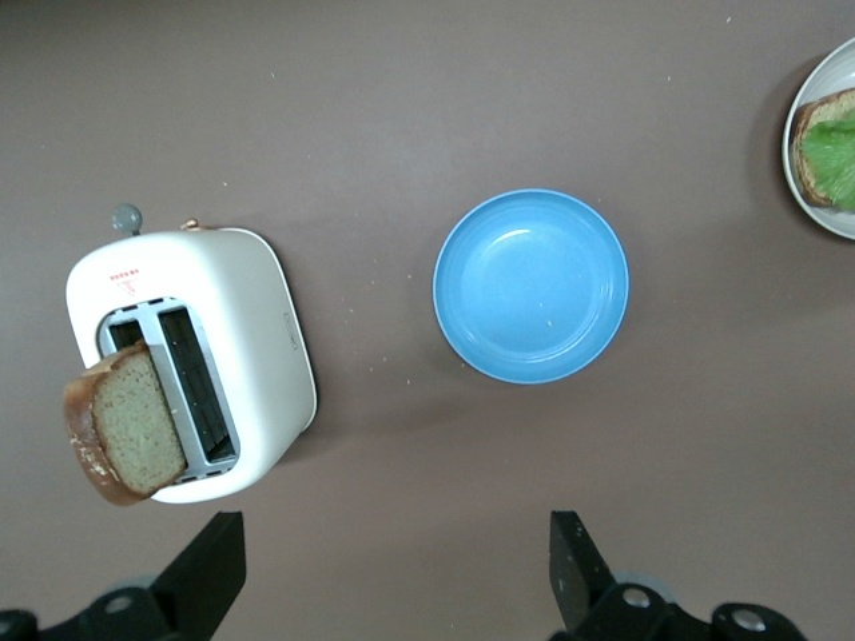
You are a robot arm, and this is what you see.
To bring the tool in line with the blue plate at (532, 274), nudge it right.
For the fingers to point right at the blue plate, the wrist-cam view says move up.
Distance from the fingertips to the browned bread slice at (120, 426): 290 mm.
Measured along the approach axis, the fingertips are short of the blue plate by 386 mm.
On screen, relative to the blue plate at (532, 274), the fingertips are lower.
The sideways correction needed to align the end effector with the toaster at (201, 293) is 168 mm left.
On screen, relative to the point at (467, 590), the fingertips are higher.
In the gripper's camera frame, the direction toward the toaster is up.
